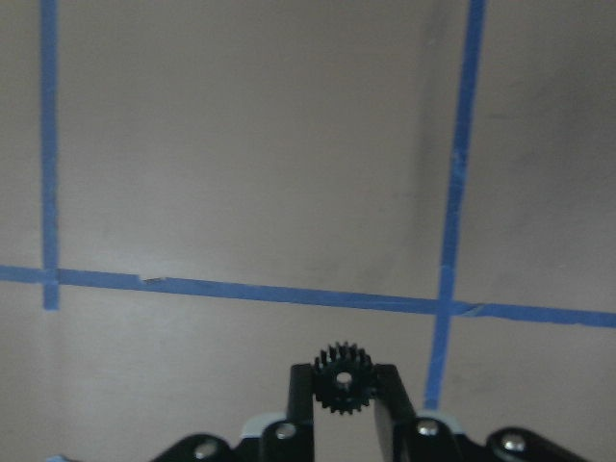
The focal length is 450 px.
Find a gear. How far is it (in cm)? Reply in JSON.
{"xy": [337, 361], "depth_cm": 14.5}
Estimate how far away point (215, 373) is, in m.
0.289
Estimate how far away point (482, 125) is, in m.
0.265
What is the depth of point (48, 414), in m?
0.293
